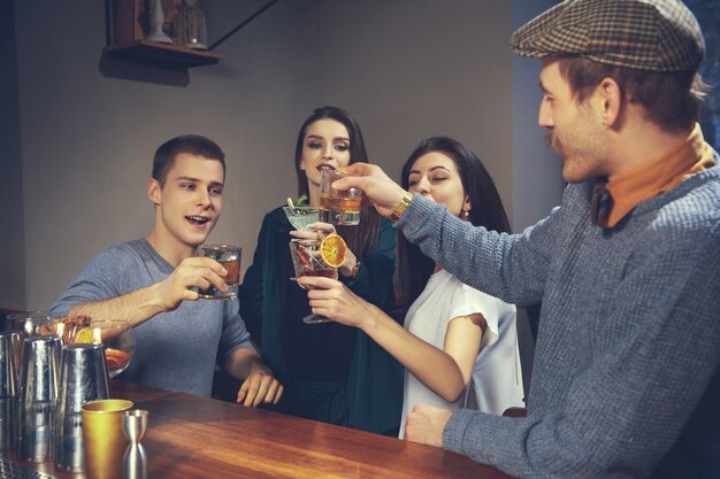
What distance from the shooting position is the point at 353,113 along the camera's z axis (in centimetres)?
427

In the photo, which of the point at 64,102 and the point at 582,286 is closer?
the point at 582,286

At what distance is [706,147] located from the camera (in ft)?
3.91

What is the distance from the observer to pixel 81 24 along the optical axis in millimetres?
3213

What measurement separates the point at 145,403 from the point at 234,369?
61 cm

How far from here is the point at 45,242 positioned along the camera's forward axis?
3.12 meters

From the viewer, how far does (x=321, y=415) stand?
2.31 meters

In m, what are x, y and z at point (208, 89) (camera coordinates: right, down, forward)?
(-0.82, -0.82, 3.82)

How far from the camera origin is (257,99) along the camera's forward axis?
410cm

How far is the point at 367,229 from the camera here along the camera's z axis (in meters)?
2.63

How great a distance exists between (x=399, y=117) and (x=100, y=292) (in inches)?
93.1

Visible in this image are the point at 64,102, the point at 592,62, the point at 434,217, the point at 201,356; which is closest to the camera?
the point at 592,62

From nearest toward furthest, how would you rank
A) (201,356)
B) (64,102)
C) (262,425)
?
(262,425), (201,356), (64,102)

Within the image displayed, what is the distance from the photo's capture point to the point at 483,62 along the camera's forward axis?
3.62 meters

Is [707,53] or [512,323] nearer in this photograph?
[512,323]

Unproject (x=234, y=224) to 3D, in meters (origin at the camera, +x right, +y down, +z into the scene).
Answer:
(-0.71, -0.08, 3.97)

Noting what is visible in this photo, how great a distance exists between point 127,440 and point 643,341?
82 cm

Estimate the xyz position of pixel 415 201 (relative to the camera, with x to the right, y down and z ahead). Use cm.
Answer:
(14, -9, 173)

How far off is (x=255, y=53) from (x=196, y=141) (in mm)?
1886

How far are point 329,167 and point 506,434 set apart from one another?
5.51 feet

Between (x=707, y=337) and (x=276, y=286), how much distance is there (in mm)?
1686

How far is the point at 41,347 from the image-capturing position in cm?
128

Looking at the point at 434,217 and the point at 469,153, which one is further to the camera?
the point at 469,153
